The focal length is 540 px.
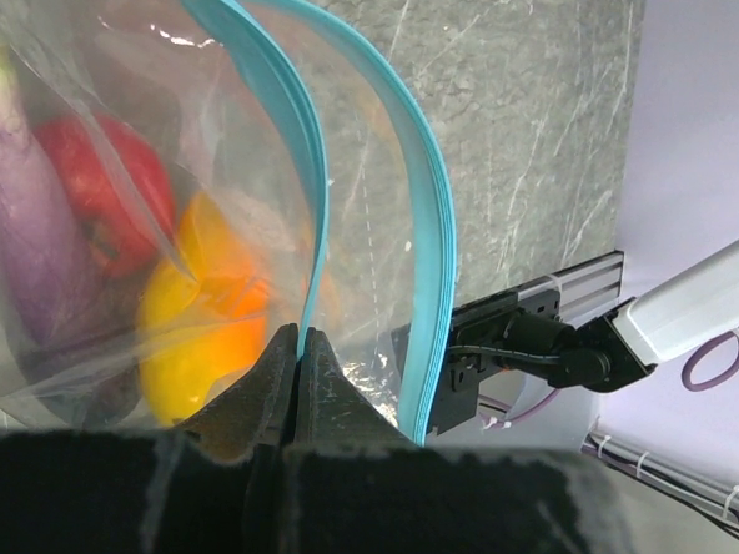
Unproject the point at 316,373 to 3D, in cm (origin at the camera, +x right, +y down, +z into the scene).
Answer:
(-1.0, 1.9, 10.4)

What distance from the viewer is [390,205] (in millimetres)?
443

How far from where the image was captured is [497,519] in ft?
0.104

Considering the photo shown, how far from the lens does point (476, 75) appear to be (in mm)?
485

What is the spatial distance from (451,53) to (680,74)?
0.395 m

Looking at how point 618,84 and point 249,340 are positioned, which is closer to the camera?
point 249,340

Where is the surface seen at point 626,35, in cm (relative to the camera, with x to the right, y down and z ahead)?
(30.8, -29.2, 67.0)

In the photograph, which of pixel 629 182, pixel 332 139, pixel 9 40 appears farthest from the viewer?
pixel 629 182

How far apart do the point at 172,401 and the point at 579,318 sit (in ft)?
2.045

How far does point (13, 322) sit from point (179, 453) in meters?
0.291

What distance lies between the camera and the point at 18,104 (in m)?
0.245

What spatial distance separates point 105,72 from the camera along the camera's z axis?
0.276 metres

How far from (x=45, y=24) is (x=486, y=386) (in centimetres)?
51.7

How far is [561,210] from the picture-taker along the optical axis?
0.645m

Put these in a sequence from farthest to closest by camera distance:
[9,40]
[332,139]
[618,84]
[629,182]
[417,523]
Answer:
1. [629,182]
2. [618,84]
3. [332,139]
4. [9,40]
5. [417,523]

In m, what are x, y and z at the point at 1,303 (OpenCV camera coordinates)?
(-0.191, 0.014, 0.265)

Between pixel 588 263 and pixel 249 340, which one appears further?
pixel 588 263

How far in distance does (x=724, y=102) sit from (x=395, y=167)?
0.473 meters

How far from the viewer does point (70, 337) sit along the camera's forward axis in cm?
27.2

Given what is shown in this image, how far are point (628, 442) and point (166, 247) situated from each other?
0.793 meters

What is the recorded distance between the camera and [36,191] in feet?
0.815

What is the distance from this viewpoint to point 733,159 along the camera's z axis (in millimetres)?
668

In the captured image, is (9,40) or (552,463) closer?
(552,463)
